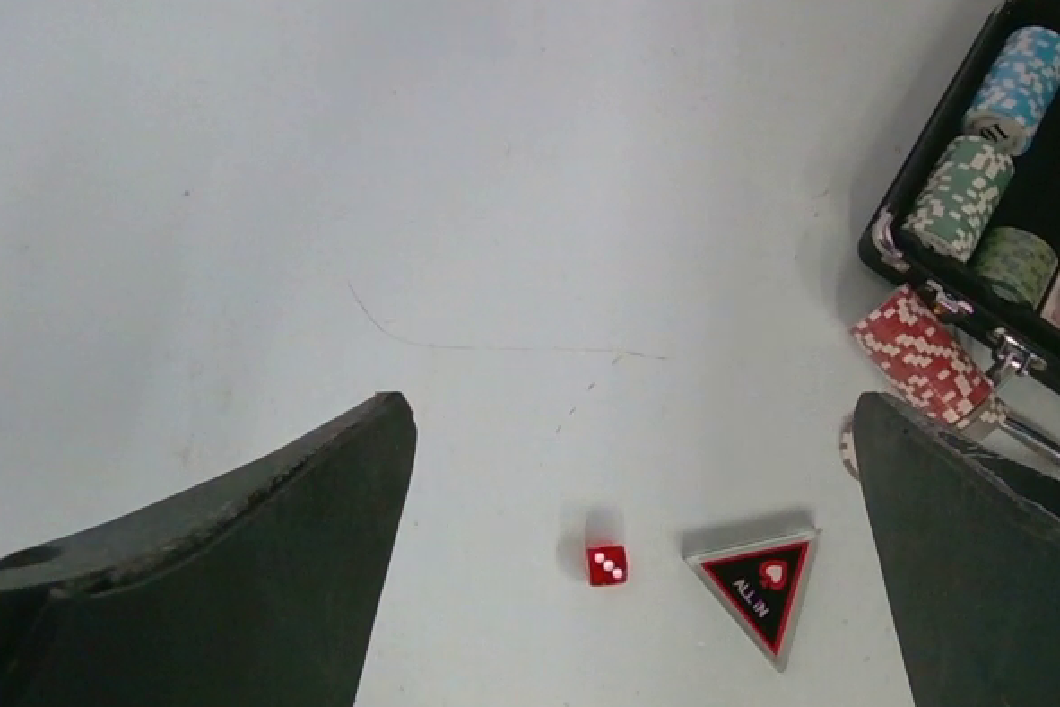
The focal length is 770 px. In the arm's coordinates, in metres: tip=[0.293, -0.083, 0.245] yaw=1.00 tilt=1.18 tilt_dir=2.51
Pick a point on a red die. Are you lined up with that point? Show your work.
Red die: at (603, 558)
Spot straight below the gripper: (556, 494)
Offset right in the image ≈ 0.022 m
Offset up in the image ≈ -0.030 m
Image right, in the arm's axes = (cos(yaw), sin(yaw)) = (cos(1.00), sin(1.00)) = (0.540, 0.841)
Image up, in the arm's axes = (-sin(yaw), cos(yaw)) = (-0.841, 0.540)
Move = offset right * image right + offset up * image up = 0.022 * (0.540, 0.841) + (-0.030) * (-0.841, 0.540) = (0.037, 0.002) m
Goal = tip + move = (0.293, -0.083) + (0.037, 0.002) = (0.330, -0.081) m
Distance to move = sqrt(0.037^2 + 0.002^2) = 0.037 m
Lined up (within 0.02 m)? 0.037 >= 0.02, so no
